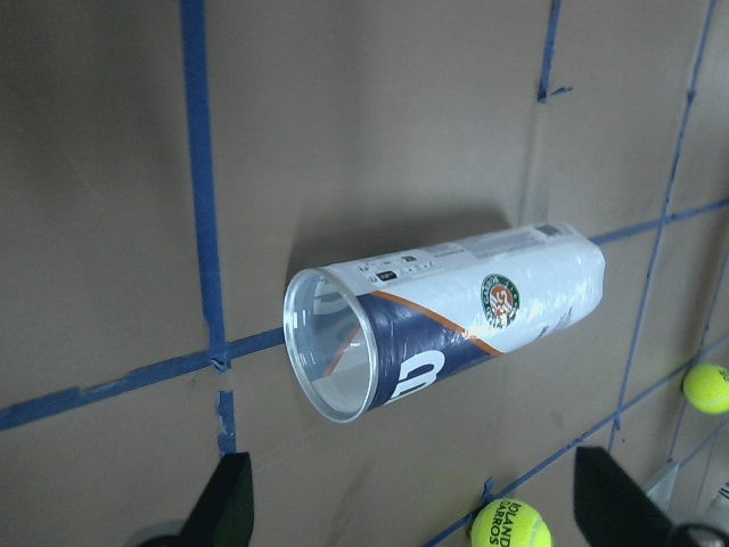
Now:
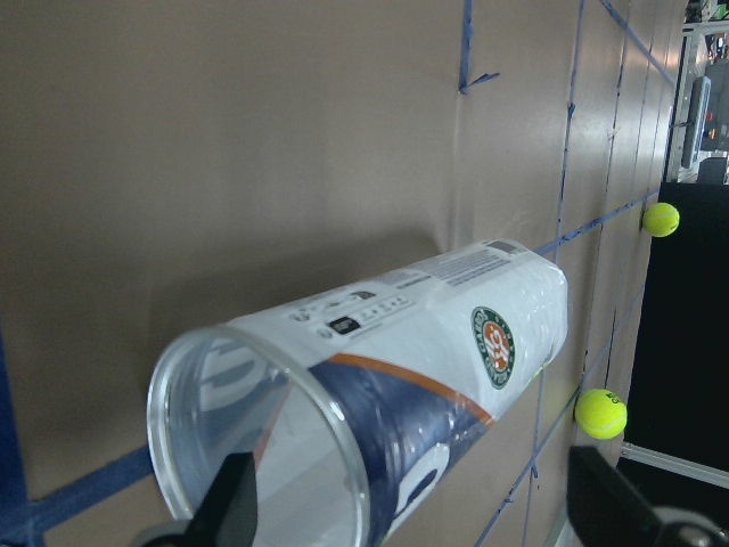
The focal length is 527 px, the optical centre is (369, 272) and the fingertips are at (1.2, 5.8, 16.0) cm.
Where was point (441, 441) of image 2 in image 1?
[437, 349]
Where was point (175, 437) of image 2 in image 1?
[298, 325]
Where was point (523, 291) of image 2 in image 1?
[544, 266]
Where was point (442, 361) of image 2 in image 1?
[449, 304]
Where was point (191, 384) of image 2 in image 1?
[308, 297]
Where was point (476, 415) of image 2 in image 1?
[470, 341]
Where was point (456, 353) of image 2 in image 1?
[462, 301]
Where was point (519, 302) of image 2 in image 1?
[537, 274]
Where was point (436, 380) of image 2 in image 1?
[440, 314]
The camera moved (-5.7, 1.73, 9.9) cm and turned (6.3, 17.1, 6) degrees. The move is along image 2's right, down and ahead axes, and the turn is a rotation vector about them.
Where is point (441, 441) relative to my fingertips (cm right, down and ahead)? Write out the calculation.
Match in image 1: (437, 349)
Lens distortion: small
Corrected for the turn = (437, 349) rotated by (-6.3, -17.1, -6) degrees = (289, 411)
Parallax in x = 289 - 441 = -152 px
Pixels from centre = 289 - 369 = -80 px
Depth = (focal length × move right - pixels from centre × move ahead) / parallax = (527 × (-5.7) - (-80) × 9.9) / (-152) = (-3003.9 - (-792)) / (-152) = -2211.9 / (-152) = 14.6 cm
Right of the camera = (x - centre x) × depth / focal length = (441 - 369) × 14.6 / 527 = 2.0 cm
Down from the camera = (y - centre y) × depth / focal length = (441 - 272) × 14.6 / 527 = 4.7 cm
Offset = (right, down, depth) - fingertips = (2.0, 4.7, 14.6) - (1.2, 5.8, 16.0) = (0.8, -1.1, -1.4) cm
Between the fingers? maybe
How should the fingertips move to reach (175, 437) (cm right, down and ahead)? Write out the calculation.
Match in image 1: (298, 325)
Lens distortion: small
Corrected for the turn = (298, 325) rotated by (-6.3, -17.1, -6) degrees = (133, 409)
Parallax in x = 133 - 175 = -42 px
Pixels from centre = 133 - 369 = -236 px
Depth = (focal length × move right - pixels from centre × move ahead) / parallax = (527 × (-5.7) - (-236) × 9.9) / (-42) = (-3003.9 - (-2336.4)) / (-42) = -667.5 / (-42) = 15.9 cm
Right of the camera = (x - centre x) × depth / focal length = (175 - 369) × 15.9 / 527 = -5.9 cm
Down from the camera = (y - centre y) × depth / focal length = (437 - 272) × 15.9 / 527 = 5.0 cm
Offset = (right, down, depth) - fingertips = (-5.9, 5.0, 15.9) - (1.2, 5.8, 16.0) = (-7.1, -0.8, -0.1) cm
Between the fingers? no
